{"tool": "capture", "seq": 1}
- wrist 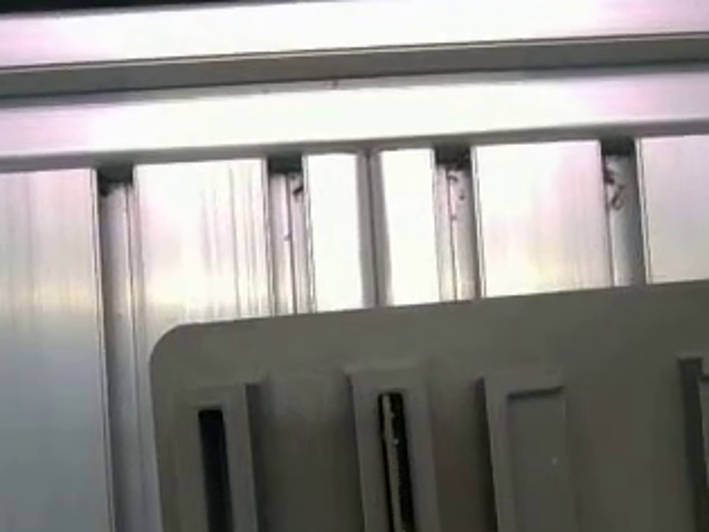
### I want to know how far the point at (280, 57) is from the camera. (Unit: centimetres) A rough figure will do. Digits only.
22

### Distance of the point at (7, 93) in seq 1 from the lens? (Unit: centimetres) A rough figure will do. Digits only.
22

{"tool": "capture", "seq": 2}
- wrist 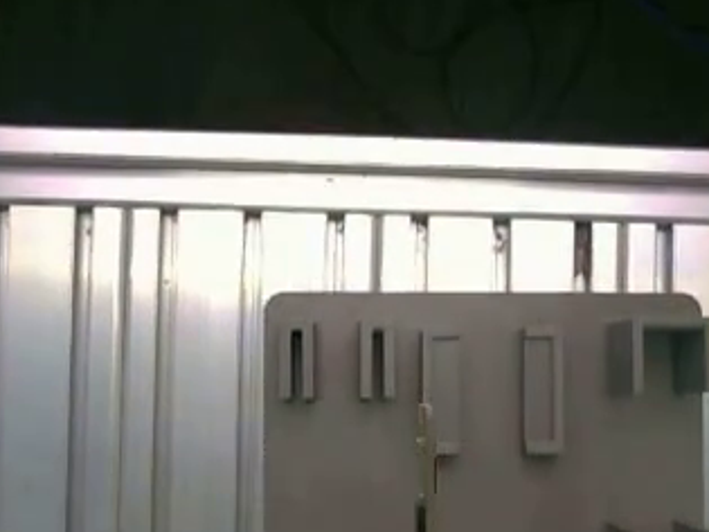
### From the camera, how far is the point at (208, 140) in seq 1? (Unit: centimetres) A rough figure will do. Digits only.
22

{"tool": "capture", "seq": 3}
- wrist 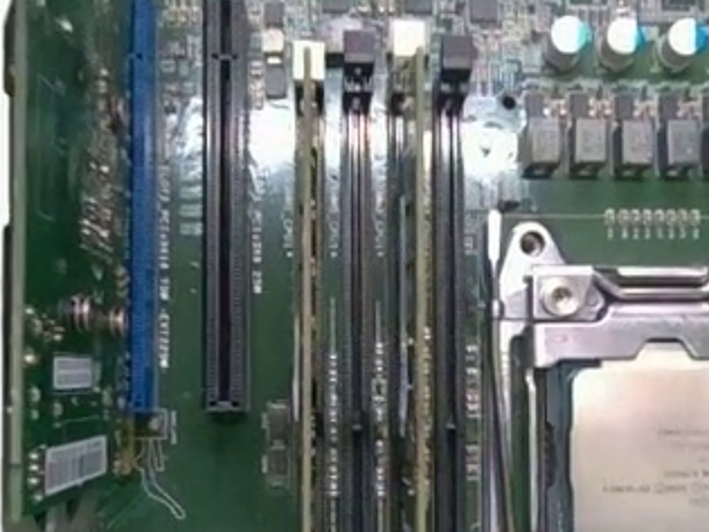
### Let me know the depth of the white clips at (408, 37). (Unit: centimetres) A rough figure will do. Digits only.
19

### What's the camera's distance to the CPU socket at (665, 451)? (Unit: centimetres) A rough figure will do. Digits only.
19

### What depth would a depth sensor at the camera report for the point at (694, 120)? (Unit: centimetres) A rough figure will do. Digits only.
20

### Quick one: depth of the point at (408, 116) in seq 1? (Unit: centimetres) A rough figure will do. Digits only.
22

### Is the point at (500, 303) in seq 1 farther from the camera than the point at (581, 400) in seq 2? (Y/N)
N.

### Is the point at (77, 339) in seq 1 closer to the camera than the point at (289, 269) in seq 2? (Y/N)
Y.

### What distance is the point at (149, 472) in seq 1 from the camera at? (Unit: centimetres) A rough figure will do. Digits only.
20

